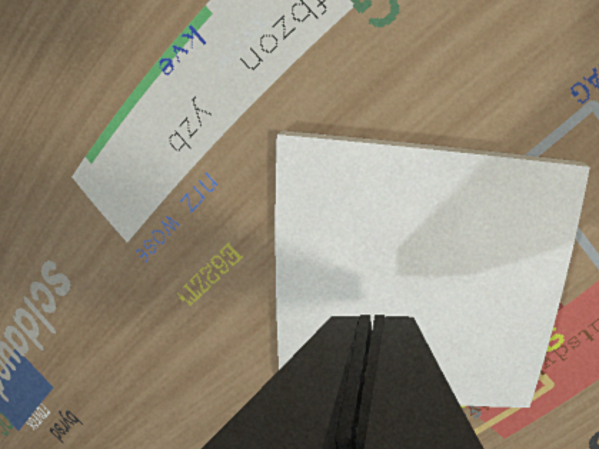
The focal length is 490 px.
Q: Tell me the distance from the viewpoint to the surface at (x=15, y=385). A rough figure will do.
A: 178 mm.
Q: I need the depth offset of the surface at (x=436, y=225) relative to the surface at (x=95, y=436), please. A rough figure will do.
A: -70 mm.
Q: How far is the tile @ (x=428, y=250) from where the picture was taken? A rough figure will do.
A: 108 mm.
